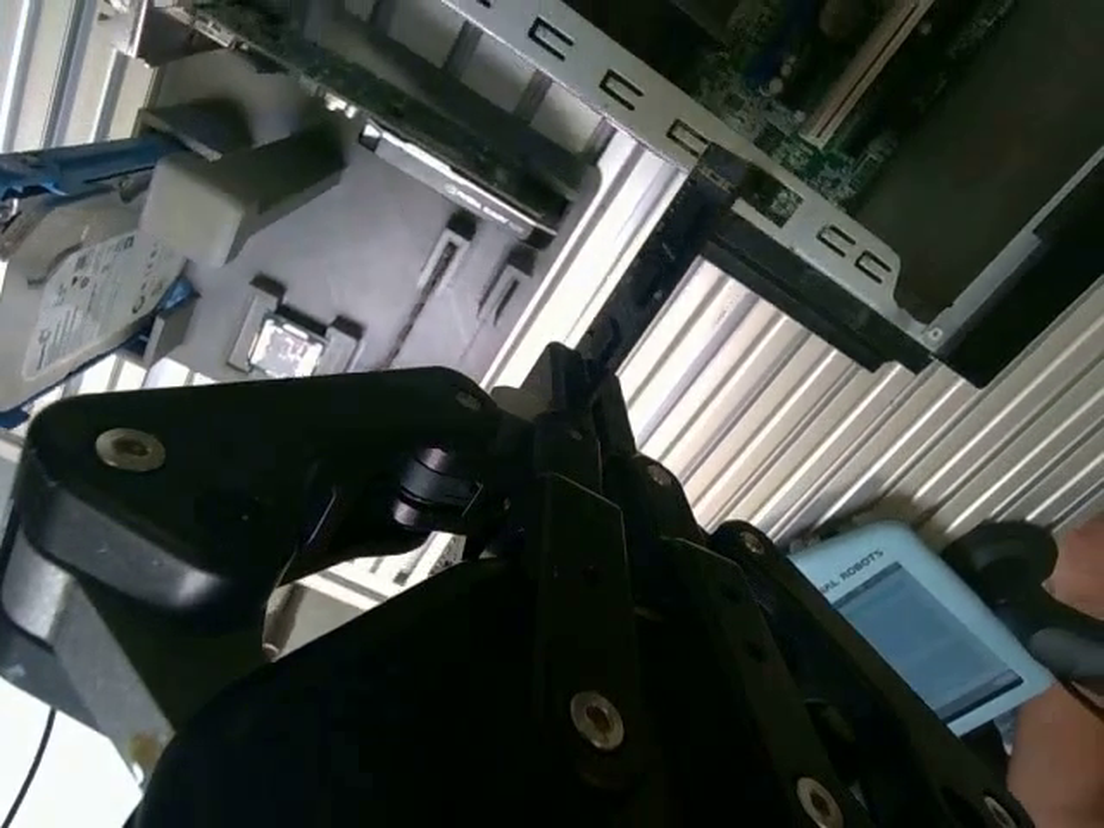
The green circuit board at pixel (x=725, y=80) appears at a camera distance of 32 centimeters.
